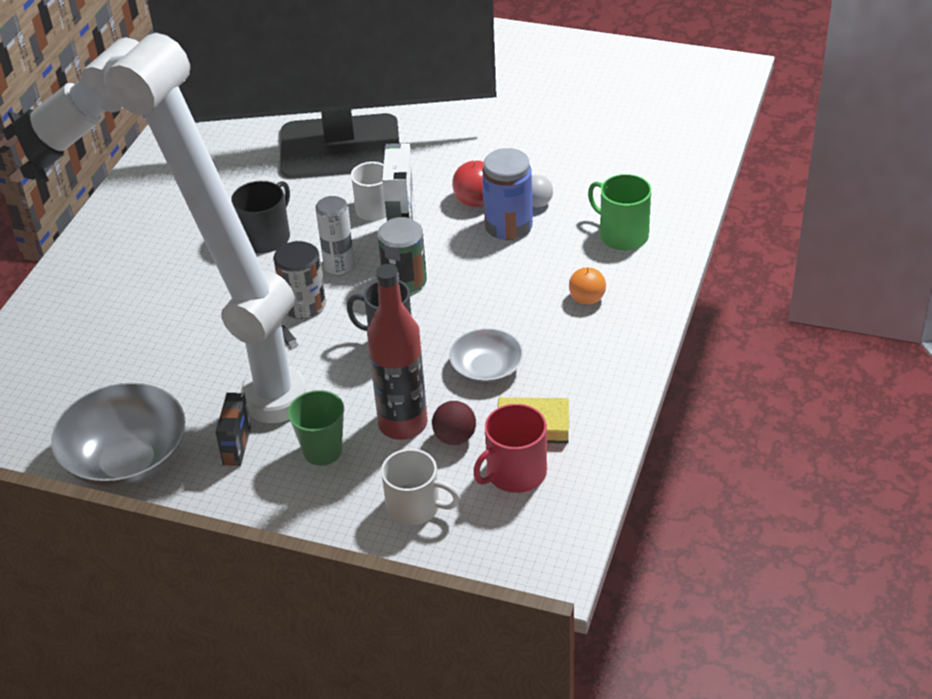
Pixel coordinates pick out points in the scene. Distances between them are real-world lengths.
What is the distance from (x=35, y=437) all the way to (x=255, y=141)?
2.567 ft

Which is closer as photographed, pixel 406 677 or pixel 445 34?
pixel 406 677

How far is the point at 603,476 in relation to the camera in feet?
7.350

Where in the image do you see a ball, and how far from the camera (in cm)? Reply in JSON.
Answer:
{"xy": [453, 422], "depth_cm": 225.1}

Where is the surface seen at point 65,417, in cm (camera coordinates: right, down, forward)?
(-59.5, 10.1, 229.3)

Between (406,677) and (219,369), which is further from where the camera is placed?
(219,369)

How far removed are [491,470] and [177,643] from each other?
1.674 feet

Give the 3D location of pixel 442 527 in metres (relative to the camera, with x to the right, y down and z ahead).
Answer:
(-0.033, 0.252, 2.185)

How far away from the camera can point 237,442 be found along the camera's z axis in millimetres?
2255

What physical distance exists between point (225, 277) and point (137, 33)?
1903mm

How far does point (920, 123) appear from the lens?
298.2 cm

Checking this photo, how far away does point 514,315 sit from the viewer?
2497 millimetres

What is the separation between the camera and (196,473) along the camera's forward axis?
2280 mm

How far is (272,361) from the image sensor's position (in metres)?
2.284

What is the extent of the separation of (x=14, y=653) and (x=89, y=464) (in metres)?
0.343

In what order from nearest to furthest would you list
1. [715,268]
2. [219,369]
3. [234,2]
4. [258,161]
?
[219,369]
[234,2]
[258,161]
[715,268]

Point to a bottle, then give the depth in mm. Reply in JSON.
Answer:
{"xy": [396, 362], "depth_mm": 2198}

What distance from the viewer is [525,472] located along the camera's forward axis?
2.197 meters

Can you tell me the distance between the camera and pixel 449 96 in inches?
109.59
